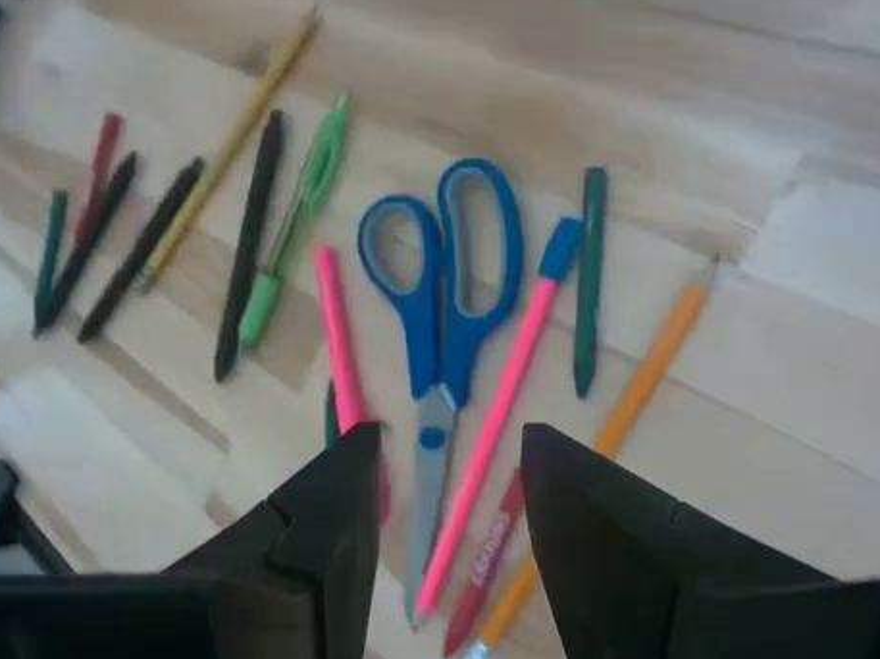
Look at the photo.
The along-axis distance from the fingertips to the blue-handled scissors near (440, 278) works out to 16.6cm.
